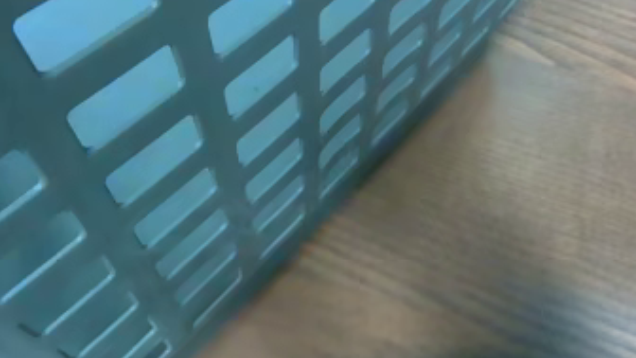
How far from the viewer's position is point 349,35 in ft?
0.64

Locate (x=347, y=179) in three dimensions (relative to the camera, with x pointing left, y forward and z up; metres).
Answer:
(-0.014, 0.280, 0.000)

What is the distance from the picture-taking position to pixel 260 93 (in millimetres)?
180

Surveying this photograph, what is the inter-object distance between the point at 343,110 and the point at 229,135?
0.06 meters

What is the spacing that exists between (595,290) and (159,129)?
0.21 meters

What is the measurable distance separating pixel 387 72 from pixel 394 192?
0.09m

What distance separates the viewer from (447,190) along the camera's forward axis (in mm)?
306

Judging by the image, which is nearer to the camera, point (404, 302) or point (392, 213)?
point (404, 302)

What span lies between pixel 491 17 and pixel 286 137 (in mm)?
157

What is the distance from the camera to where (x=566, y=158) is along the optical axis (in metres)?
0.31

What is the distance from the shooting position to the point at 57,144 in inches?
5.15

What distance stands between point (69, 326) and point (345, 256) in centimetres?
14.3

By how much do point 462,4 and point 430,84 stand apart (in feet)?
0.15

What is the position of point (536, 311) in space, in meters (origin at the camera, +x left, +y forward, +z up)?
(-0.100, 0.265, -0.060)

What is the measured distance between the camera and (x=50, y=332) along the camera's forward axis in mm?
163

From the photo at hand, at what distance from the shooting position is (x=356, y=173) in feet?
0.95

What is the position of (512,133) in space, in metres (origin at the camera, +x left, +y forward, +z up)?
(-0.105, 0.325, 0.025)

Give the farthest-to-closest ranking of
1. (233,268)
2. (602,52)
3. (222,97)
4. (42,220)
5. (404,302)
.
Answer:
(602,52), (404,302), (233,268), (222,97), (42,220)

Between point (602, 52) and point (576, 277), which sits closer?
point (576, 277)

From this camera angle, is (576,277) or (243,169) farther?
(576,277)

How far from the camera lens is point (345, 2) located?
183 millimetres

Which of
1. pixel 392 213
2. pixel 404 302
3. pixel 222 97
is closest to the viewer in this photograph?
pixel 222 97

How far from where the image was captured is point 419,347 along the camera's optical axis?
0.26m
